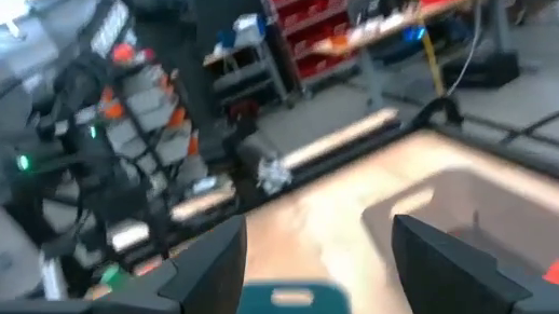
**Compare the depth of point <189, 38> and point <438, 220>; which is closer to the camera? Format: JSON**
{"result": "point <438, 220>"}

**Determine the distance from point <355, 85> to point <314, 92>. [metres] Format: JSON**
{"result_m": 0.5}

**how far away is point <372, 272> from the camera in this shot
[metres] Format: JSON**
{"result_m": 0.4}

**Give me the direct distance from point <189, 38> to point <383, 48>. [metres] Format: JSON**
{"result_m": 2.6}

**Is point <544, 125> set back farther from the camera than point <314, 92>? Format: JSON**
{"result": false}

